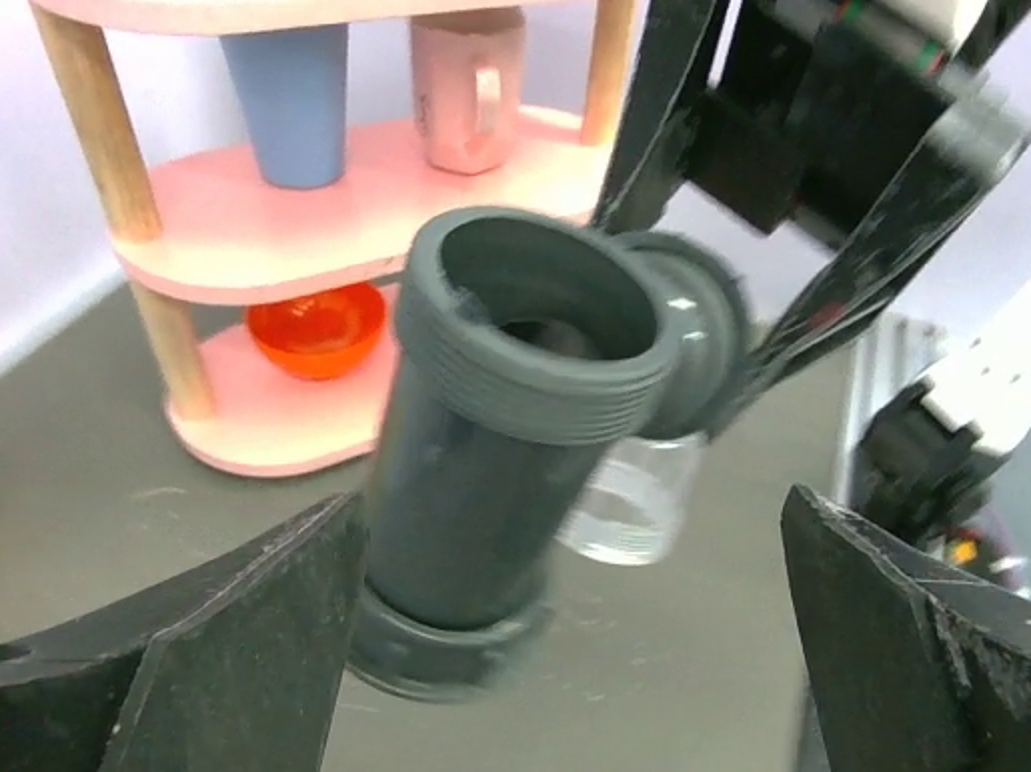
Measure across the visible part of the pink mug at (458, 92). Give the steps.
Actual size ≈ 7.5 cm
Edges: (414, 96), (518, 88)
Size in the image = √((518 - 414)² + (96 - 88)²) = 104 px
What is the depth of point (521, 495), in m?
0.159
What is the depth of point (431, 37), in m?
0.518
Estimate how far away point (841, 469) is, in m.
0.697
